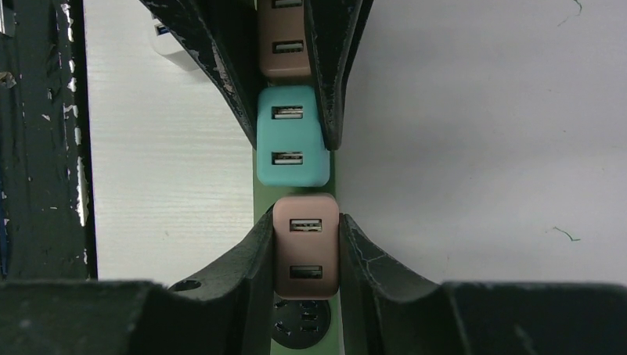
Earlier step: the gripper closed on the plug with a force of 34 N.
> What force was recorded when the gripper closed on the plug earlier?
The gripper closed with a force of 34 N.
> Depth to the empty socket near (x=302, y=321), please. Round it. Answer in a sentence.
By my estimate, the empty socket near (x=302, y=321) is 18 cm from the camera.
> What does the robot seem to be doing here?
It seems to be placing or removing a block-shaped charger plug on a green power strip.
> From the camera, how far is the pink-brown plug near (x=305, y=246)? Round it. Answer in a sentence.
Measured from the camera, the pink-brown plug near (x=305, y=246) is 13 cm away.
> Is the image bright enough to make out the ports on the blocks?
Yes, the lighting is soft but the ports are clearly visible.
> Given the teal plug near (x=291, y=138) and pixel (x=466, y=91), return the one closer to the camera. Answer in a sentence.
In this photo, of the teal plug near (x=291, y=138) and pixel (x=466, y=91), the one closer to the camera is the teal plug near (x=291, y=138).
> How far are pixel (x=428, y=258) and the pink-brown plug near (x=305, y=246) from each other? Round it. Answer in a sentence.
The vector from pixel (x=428, y=258) to the pink-brown plug near (x=305, y=246) has a length of 12 cm.
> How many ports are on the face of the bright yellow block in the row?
No yellow block; the teal one has two.
